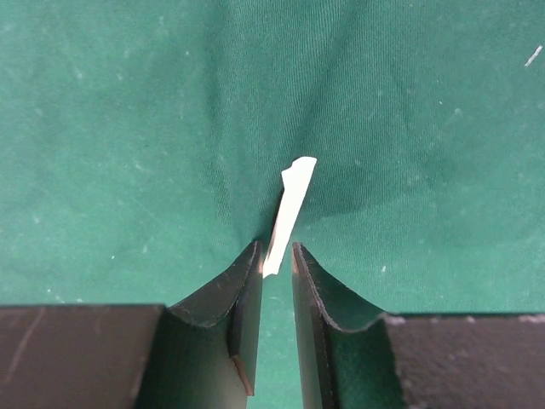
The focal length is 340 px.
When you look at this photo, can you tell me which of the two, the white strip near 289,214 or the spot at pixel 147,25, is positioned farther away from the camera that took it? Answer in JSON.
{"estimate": "white strip near 289,214"}
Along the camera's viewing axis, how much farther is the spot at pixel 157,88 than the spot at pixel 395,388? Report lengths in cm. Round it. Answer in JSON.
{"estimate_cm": 10}
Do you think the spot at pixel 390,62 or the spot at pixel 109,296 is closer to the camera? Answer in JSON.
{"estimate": "spot at pixel 390,62"}
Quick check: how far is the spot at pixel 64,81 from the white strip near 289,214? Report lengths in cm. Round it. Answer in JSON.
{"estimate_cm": 11}
